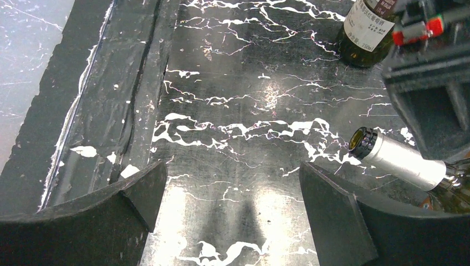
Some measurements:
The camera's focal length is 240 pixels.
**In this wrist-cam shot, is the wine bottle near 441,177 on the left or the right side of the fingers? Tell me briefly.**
Right!

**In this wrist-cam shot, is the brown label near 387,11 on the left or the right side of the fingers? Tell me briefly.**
Right!

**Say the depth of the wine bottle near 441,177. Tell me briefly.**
Approximately 7.4 in.

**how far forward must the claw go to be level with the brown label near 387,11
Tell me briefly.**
Something like 7.0 in.

